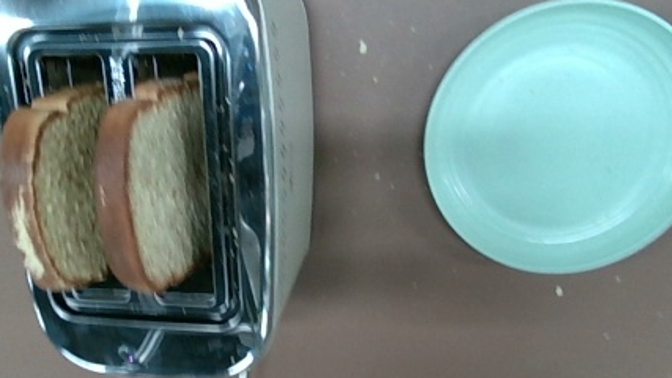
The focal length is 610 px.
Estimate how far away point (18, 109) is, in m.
0.299
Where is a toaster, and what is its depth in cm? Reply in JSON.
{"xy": [118, 7], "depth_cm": 29.8}
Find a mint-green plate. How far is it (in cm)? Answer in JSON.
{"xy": [570, 131], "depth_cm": 45.2}
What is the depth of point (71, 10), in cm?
30.2
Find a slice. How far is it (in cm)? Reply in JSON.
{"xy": [49, 139], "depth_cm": 30.0}
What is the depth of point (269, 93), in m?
0.313
